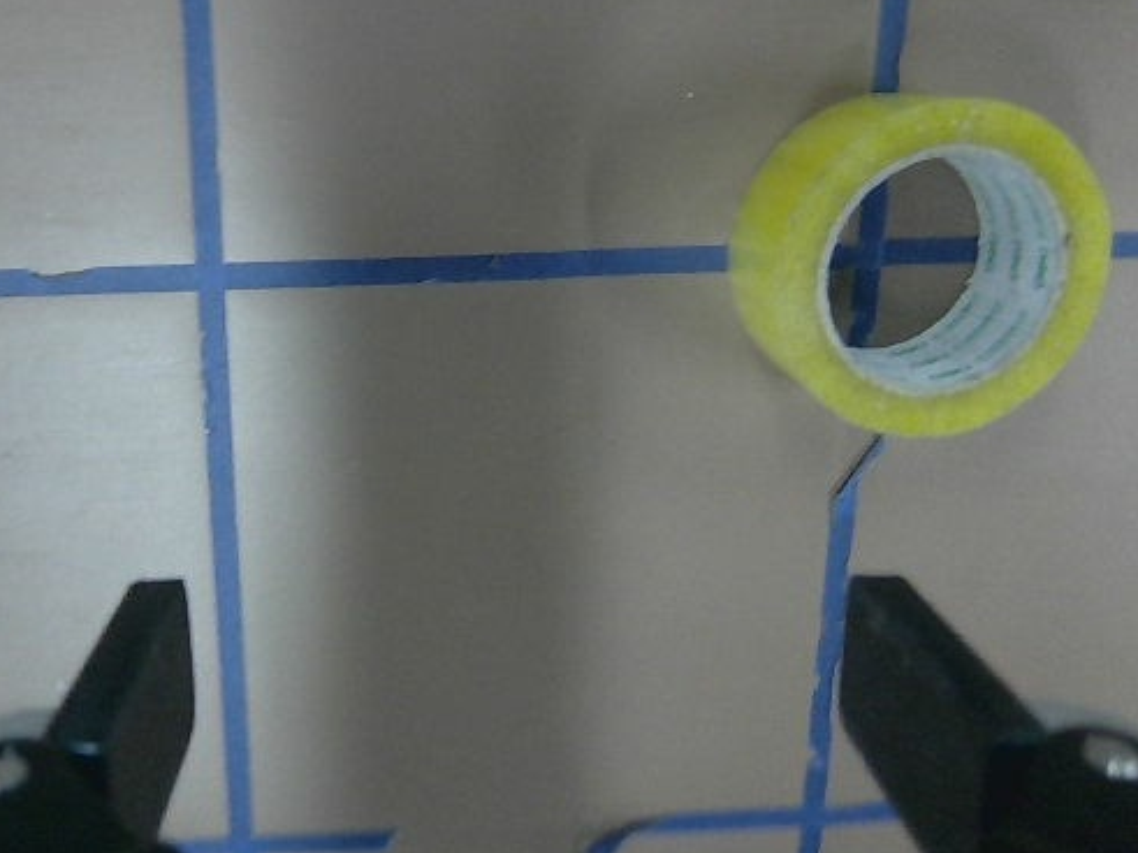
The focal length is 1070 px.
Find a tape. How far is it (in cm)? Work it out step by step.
Pixel: (1016, 325)
Opposite edges: (909, 435), (930, 97)
Apparent size = √((930 - 909)² + (435 - 97)²) = 339 px
Actual size ≈ 11.2 cm
Distance from the camera = focal length × actual size / apparent size = 1070 × 11.2 / 339 = 35.4 cm
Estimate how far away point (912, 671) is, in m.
0.117
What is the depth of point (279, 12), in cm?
36.7
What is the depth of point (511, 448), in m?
0.396
